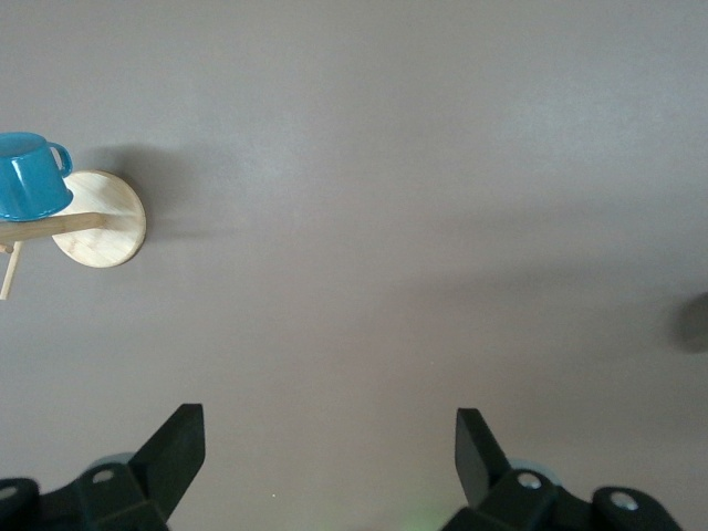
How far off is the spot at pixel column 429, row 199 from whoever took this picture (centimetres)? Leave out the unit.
57.0
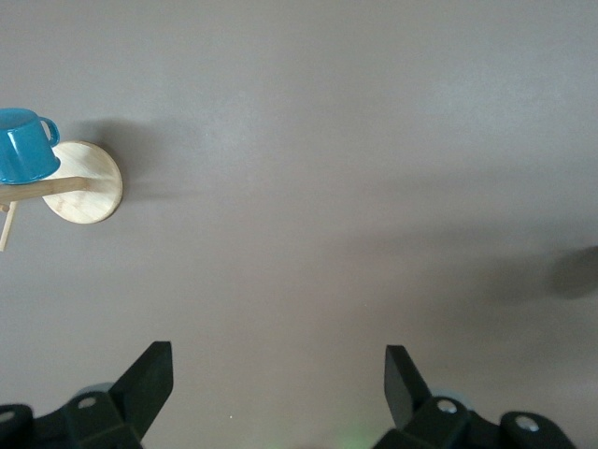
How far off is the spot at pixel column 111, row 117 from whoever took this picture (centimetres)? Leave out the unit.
55.8
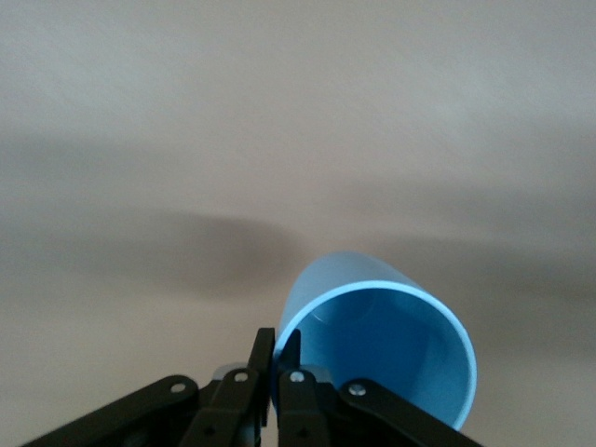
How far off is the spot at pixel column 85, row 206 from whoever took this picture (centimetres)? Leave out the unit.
31.3
